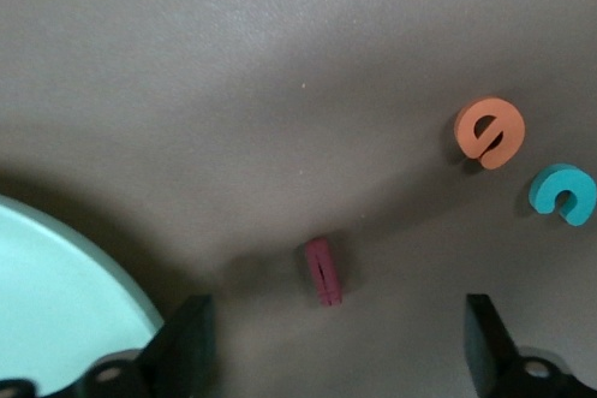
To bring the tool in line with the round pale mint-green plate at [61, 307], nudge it left.
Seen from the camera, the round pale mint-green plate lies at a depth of 18 centimetres.
